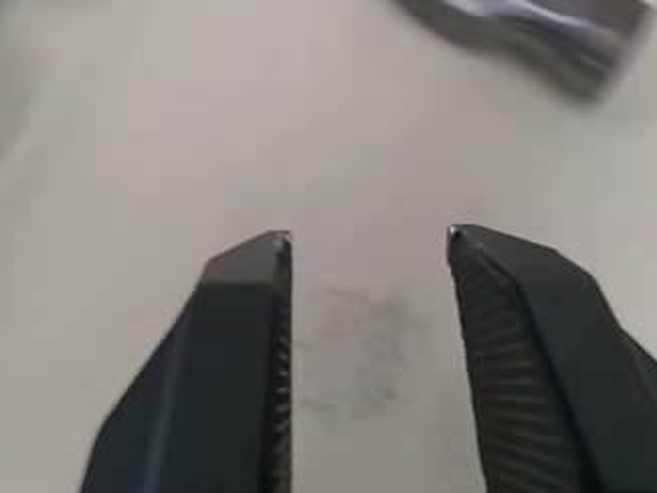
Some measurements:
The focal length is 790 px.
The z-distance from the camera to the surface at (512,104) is 153 mm.
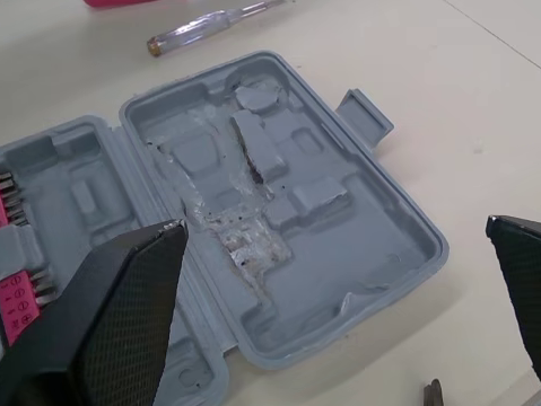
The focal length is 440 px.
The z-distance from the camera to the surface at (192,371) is 210 mm.
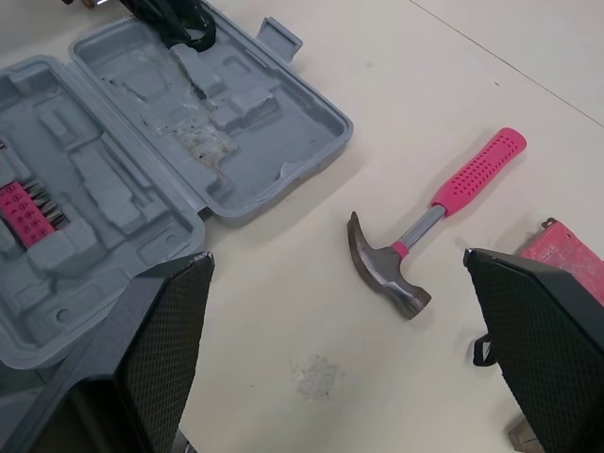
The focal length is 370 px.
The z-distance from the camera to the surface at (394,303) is 230 mm.
